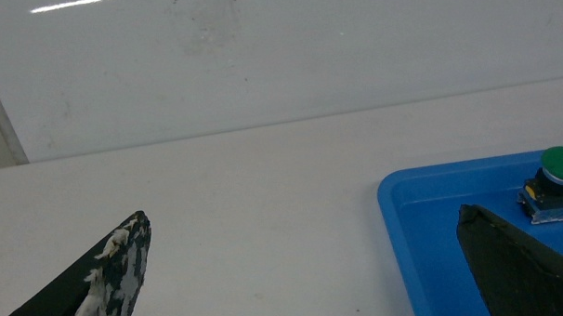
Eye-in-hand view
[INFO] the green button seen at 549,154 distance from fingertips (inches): 12.9
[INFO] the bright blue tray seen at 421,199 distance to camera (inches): 15.9
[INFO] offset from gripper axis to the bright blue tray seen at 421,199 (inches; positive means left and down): (-5.9, 7.5)
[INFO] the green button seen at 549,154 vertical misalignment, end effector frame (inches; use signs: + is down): 4.3
